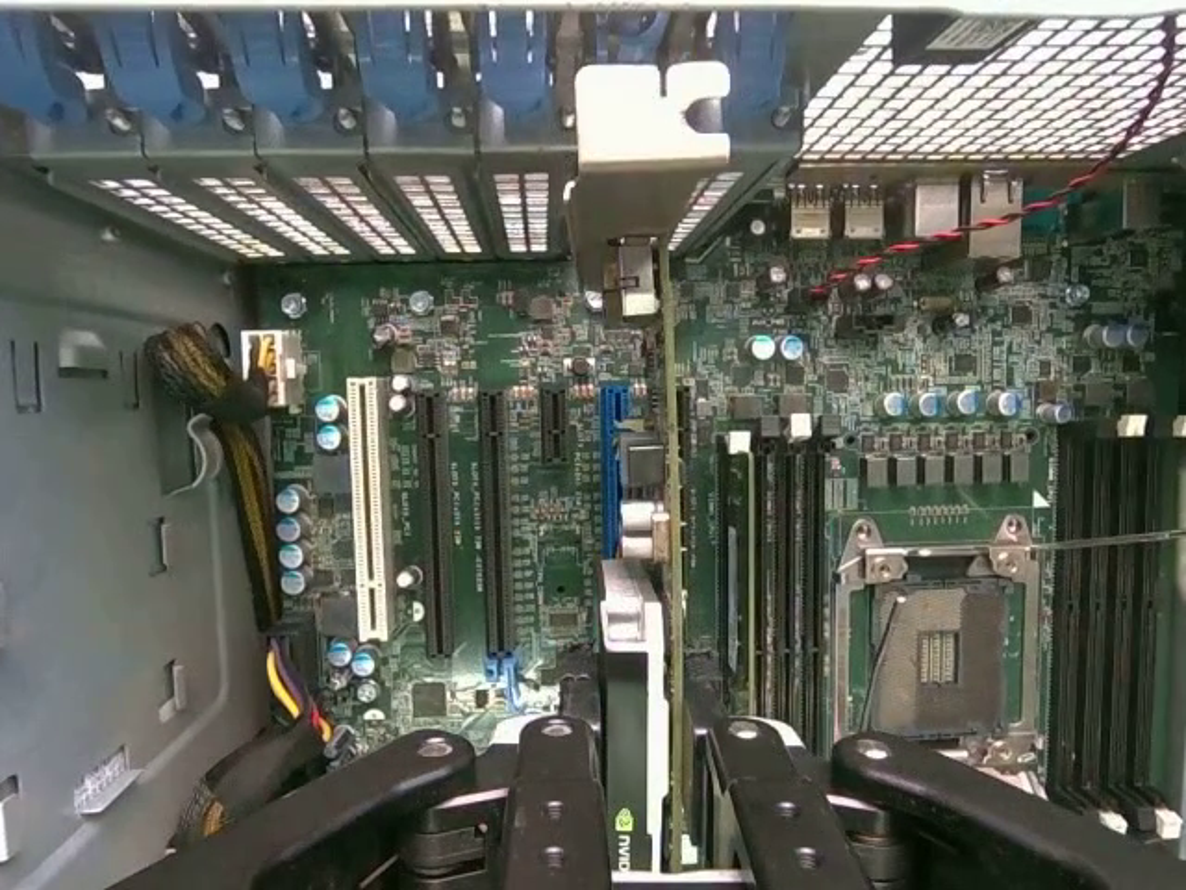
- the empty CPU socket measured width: 4.5 cm
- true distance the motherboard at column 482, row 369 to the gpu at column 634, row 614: 13.1 cm
